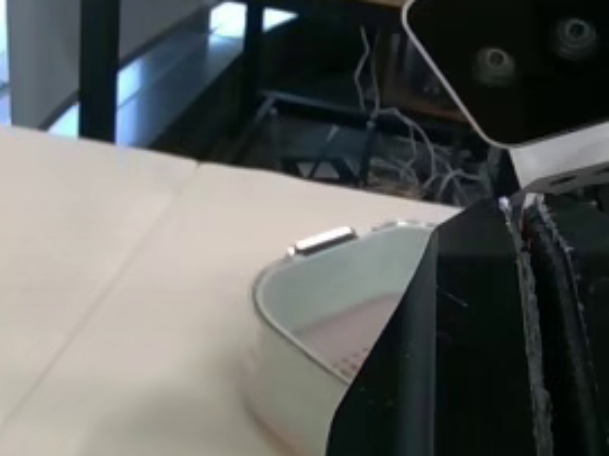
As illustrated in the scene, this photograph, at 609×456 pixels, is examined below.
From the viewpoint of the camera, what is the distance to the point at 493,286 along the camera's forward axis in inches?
2.90

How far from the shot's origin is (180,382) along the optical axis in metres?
0.48

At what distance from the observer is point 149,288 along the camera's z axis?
562mm

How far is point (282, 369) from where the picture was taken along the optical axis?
16.48 inches

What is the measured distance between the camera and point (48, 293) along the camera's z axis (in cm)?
55.1

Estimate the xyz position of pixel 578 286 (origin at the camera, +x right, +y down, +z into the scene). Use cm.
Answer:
(2.2, 0.5, 7.1)

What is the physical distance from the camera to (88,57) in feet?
4.57

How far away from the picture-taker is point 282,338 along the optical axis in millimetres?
411

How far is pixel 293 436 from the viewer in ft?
1.42

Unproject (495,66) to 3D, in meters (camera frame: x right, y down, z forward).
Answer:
(0.037, -0.032, 0.168)

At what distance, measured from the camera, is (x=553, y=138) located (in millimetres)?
174
